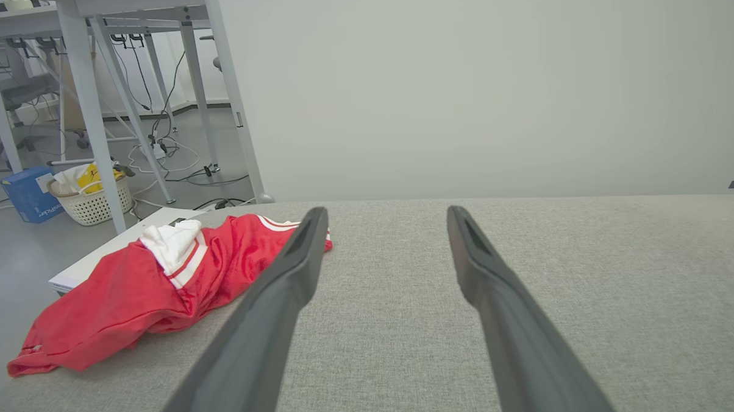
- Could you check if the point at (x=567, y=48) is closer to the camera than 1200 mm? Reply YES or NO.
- YES.
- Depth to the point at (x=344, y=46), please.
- 575 mm.
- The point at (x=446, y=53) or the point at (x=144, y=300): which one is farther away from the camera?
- The point at (x=446, y=53).
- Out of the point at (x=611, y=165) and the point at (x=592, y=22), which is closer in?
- The point at (x=592, y=22).
